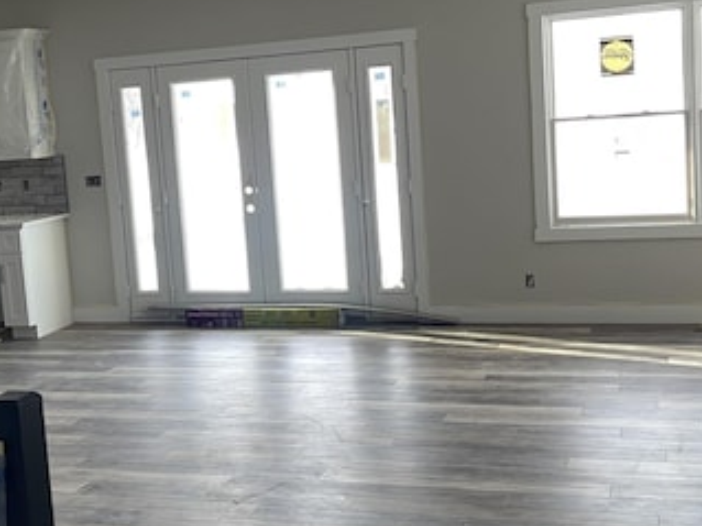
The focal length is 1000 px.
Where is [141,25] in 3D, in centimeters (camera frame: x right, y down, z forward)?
(-157, -179, 740)

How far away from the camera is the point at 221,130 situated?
7.40 m

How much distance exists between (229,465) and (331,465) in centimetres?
45

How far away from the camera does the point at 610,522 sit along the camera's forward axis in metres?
3.69

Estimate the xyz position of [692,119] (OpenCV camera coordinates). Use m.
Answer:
(2.15, -0.91, 6.54)

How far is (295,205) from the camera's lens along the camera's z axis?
7.33 meters

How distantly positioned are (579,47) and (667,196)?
1.14 meters

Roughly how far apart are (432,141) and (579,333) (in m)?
1.61

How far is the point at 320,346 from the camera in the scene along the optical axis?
6669 millimetres

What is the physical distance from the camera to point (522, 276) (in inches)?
275

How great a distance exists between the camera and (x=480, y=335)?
674 centimetres

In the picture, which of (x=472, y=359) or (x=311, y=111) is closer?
(x=472, y=359)

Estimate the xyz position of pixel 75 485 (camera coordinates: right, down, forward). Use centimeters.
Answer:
(-119, 96, 428)

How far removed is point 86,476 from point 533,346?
3.04m

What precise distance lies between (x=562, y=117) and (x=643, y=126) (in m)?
0.51

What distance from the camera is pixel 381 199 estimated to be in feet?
23.5

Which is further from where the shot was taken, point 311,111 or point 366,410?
point 311,111

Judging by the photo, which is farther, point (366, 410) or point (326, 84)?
point (326, 84)

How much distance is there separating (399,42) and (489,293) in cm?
184

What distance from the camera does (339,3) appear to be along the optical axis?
22.9 feet

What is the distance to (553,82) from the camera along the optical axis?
6.77 metres
